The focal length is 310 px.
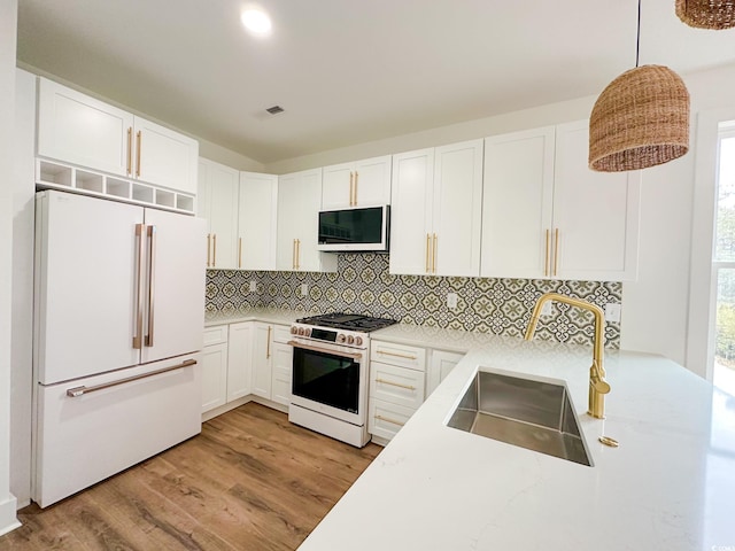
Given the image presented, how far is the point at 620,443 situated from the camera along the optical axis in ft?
3.00

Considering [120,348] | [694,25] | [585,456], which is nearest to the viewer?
[694,25]

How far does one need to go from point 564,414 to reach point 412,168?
1996 millimetres

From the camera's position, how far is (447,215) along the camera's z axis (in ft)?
8.09

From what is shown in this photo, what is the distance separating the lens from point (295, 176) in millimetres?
3229

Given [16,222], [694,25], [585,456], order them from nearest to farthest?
[694,25] < [585,456] < [16,222]

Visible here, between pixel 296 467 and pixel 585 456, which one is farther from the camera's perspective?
pixel 296 467

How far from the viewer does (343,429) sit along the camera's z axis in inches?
100

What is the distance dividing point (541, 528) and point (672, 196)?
245 centimetres

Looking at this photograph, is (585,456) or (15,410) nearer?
(585,456)

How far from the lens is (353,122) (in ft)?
9.09

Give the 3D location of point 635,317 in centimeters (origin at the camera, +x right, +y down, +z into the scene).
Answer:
(184, 29, 215)

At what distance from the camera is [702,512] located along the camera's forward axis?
649 mm

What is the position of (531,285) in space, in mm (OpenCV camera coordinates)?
(1278, 76, 2455)

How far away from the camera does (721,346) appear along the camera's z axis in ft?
6.63

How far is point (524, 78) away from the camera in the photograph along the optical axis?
6.86ft

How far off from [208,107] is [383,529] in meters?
3.01

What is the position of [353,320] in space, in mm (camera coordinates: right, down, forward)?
(-131, 413, 2865)

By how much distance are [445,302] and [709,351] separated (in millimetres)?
1710

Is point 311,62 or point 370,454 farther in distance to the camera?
point 370,454

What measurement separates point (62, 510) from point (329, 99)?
3074 millimetres

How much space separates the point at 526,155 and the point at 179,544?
9.99 ft

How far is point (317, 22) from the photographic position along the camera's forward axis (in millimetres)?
1646
